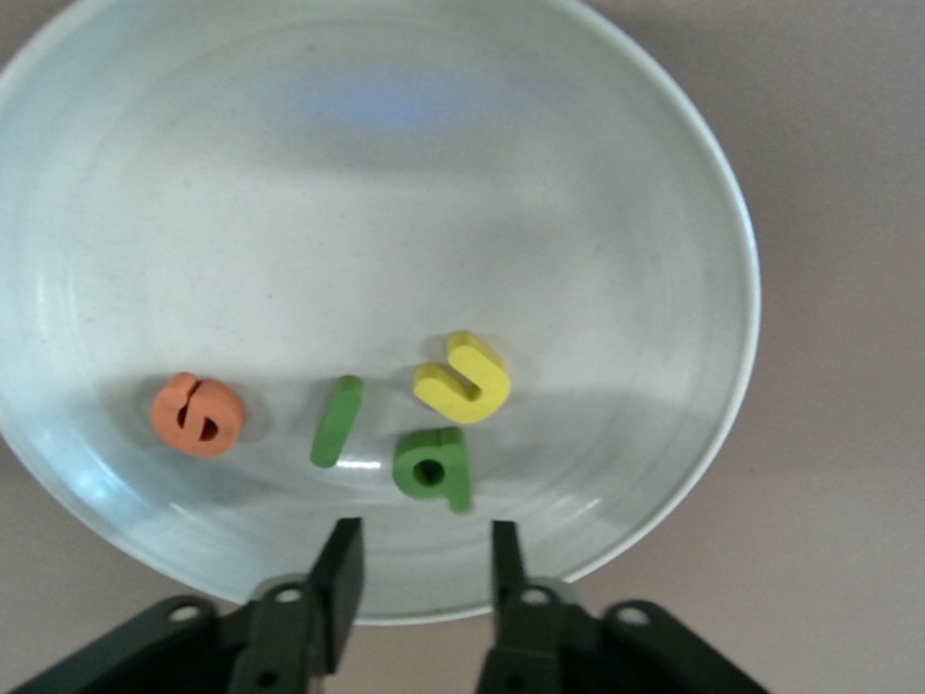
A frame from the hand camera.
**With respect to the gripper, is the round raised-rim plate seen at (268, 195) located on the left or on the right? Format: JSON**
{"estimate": "left"}

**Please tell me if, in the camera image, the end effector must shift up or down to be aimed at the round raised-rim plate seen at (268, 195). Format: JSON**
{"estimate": "up"}

